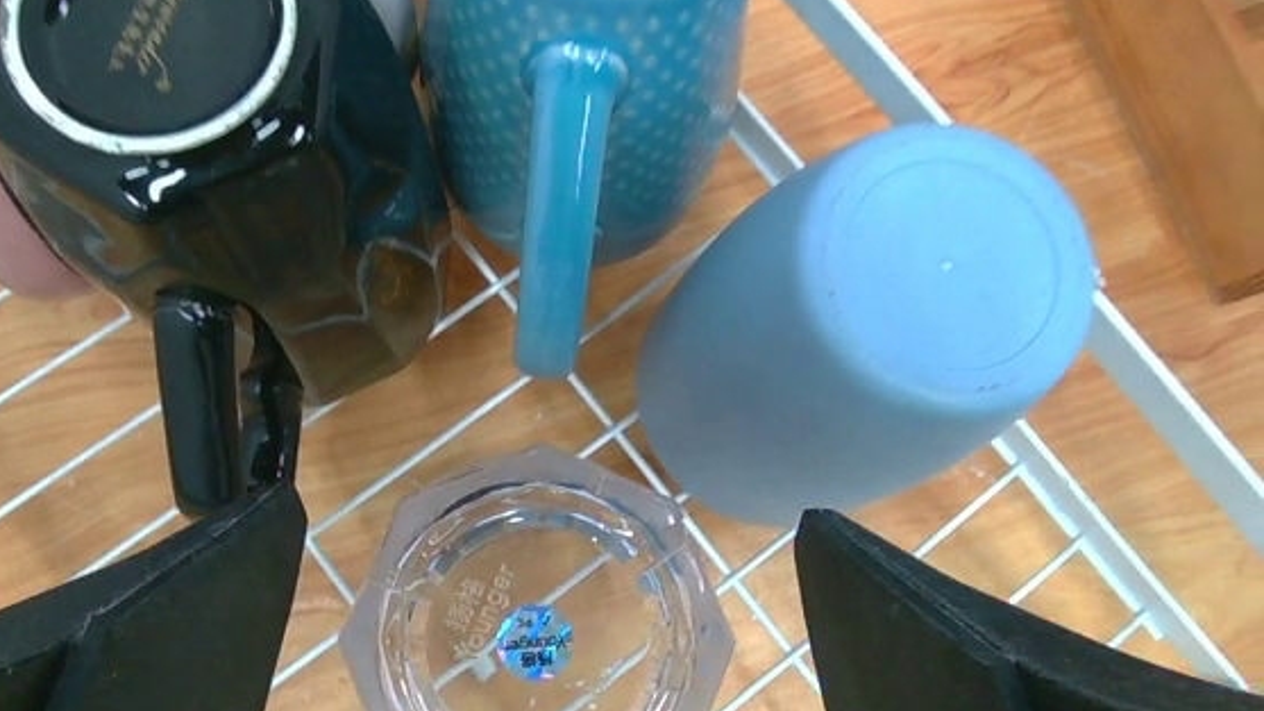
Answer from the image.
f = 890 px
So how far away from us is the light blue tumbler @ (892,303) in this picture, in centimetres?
I'd estimate 14 centimetres.

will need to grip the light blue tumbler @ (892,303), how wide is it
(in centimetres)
6 centimetres

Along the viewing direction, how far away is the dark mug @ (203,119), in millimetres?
Maybe 138 millimetres.

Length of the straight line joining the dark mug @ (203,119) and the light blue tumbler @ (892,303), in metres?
About 0.11 metres apart.

